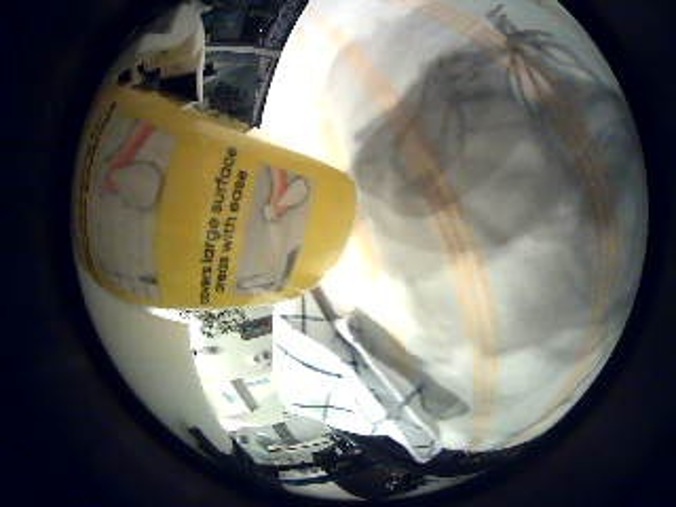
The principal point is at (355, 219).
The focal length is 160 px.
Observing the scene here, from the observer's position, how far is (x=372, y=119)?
10.2 centimetres

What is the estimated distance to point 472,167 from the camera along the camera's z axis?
0.059 meters

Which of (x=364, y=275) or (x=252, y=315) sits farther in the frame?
(x=252, y=315)

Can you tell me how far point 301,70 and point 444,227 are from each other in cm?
34.6

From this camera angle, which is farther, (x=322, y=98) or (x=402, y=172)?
(x=322, y=98)

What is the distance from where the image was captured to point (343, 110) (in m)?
0.127

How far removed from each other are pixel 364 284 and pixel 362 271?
0.011 metres

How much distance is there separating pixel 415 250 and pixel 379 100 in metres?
0.098

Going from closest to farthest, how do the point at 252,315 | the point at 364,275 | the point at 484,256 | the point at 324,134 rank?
1. the point at 484,256
2. the point at 364,275
3. the point at 324,134
4. the point at 252,315

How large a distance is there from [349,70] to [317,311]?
250 mm

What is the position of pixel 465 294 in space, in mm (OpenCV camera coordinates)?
(50, 41, 61)

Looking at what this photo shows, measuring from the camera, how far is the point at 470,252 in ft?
0.199

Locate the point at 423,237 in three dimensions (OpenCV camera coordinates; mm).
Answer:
(33, 15, 79)

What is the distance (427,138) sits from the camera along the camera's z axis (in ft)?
0.241

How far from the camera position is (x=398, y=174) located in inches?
3.53

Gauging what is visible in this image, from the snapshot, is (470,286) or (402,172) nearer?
(470,286)

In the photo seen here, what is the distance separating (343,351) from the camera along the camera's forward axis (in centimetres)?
10.7

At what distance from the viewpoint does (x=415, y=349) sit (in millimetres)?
82

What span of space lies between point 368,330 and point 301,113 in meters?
0.286

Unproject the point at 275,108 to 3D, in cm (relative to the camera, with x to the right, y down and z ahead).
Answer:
(-25.1, -29.6, 39.4)

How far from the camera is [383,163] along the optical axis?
0.098 metres

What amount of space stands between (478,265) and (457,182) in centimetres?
3.8

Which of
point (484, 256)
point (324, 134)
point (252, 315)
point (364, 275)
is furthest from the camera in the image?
point (252, 315)
